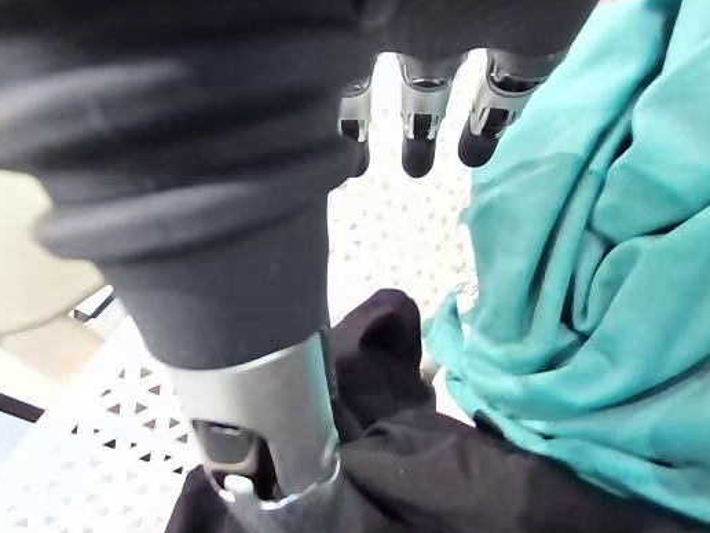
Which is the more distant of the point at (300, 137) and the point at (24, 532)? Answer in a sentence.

The point at (24, 532) is deeper.

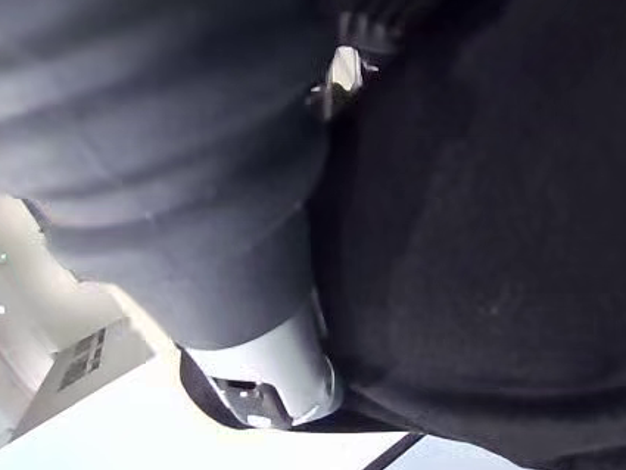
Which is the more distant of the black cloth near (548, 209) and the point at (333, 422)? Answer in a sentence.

The point at (333, 422) is deeper.

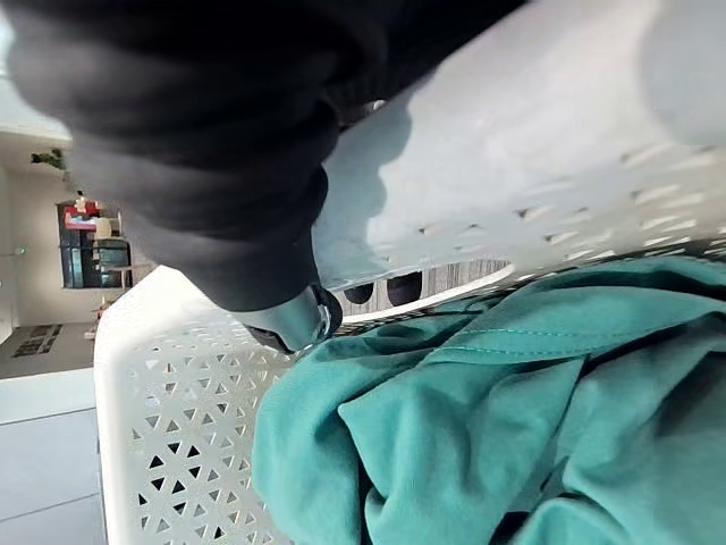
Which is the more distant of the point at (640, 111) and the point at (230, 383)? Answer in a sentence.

The point at (230, 383) is deeper.

